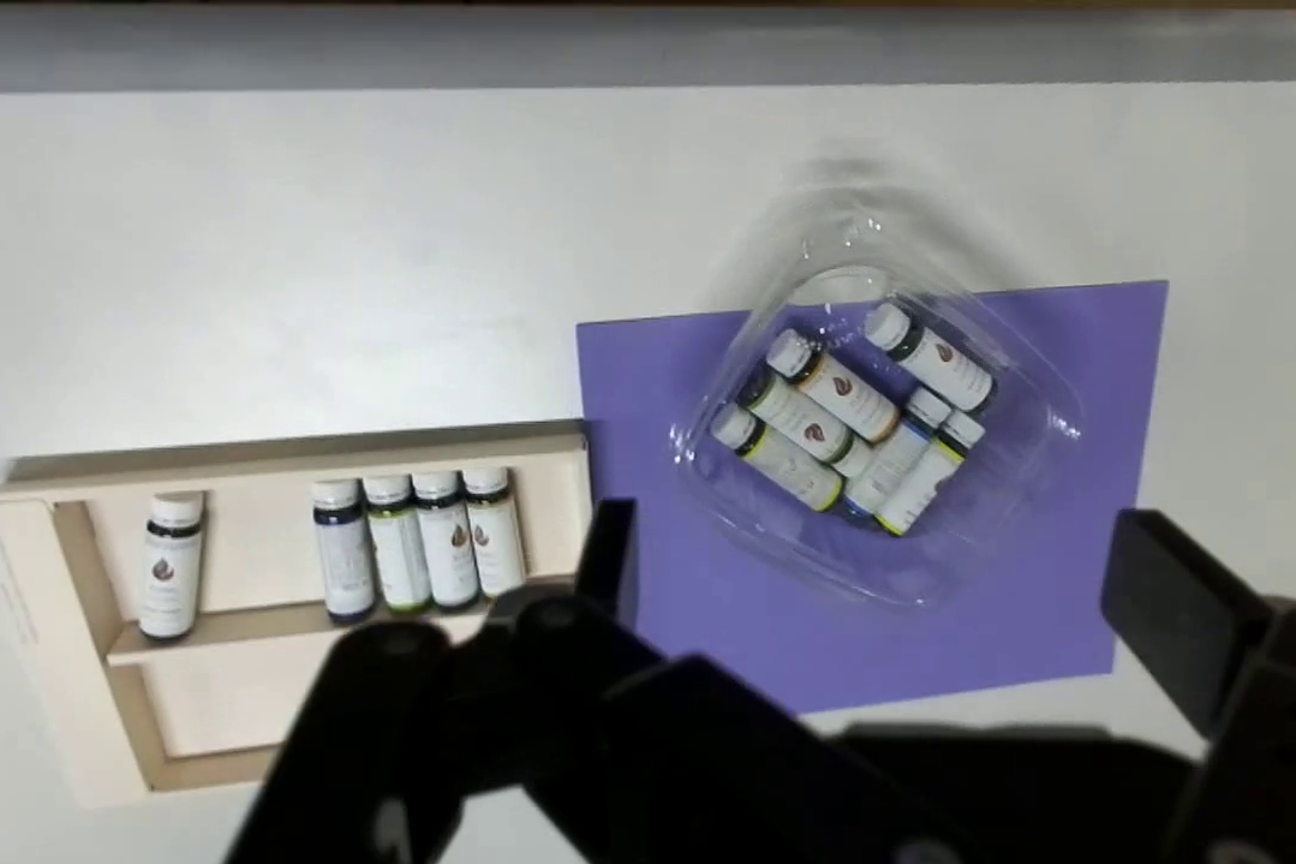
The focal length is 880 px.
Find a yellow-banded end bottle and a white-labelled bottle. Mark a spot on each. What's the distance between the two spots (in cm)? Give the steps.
Yellow-banded end bottle: at (807, 478), depth: about 48.3 cm
White-labelled bottle: at (439, 484), depth: about 45.5 cm
Gap across the image: about 19.3 cm
Depth gap = 48.3 - 45.5 = 2.8 cm
Straight-line distance = sqrt(gap across the image^2 + depth gap^2) = sqrt(19.3^2 + 2.8^2) = 19.5 cm
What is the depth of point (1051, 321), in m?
0.50
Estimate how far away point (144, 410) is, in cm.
43.6
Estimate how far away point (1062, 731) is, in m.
0.61
